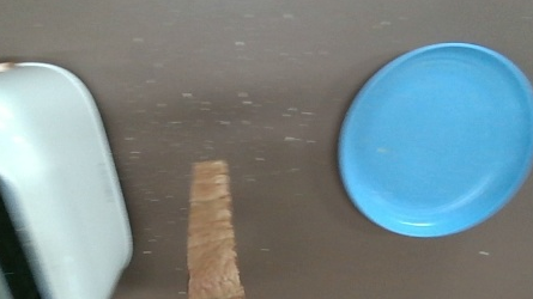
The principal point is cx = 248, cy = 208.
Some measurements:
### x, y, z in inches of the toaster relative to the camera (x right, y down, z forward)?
(-6.3, -1.7, 11.8)

